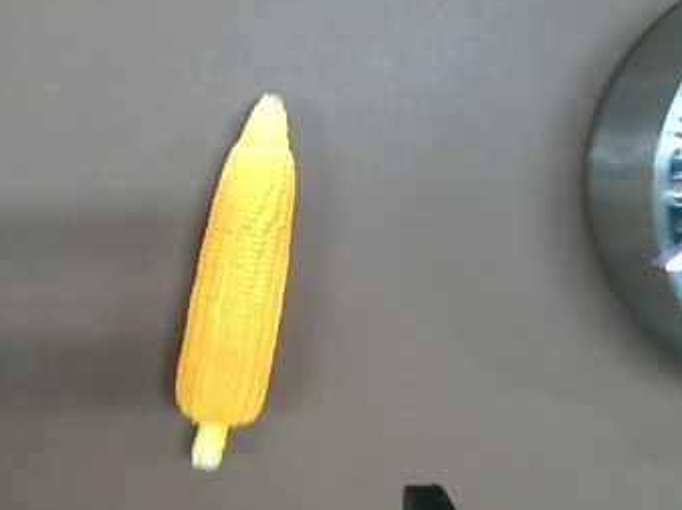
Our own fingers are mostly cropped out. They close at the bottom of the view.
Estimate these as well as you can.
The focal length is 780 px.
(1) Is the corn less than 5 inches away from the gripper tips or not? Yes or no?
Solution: No
